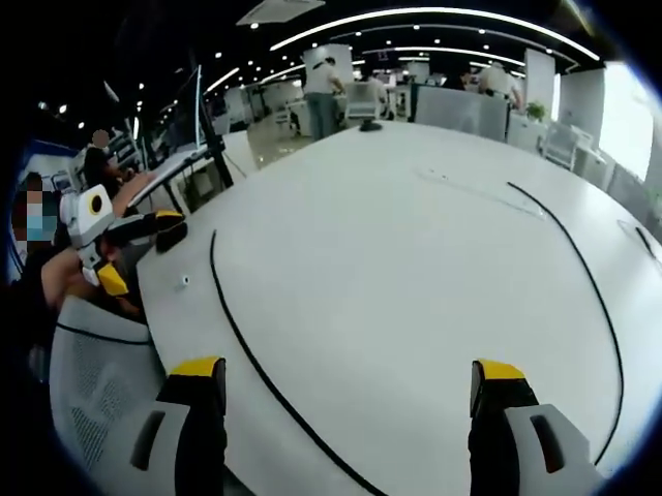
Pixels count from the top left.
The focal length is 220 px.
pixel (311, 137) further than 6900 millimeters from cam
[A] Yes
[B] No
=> [B]
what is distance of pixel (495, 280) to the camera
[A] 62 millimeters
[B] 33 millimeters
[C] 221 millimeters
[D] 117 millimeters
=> [C]
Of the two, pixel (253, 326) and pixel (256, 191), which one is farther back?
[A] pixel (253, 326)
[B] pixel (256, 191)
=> [B]
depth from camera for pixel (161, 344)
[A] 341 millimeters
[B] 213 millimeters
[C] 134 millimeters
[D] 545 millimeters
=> [B]
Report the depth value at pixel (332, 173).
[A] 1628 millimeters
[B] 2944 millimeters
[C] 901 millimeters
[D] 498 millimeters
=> [D]
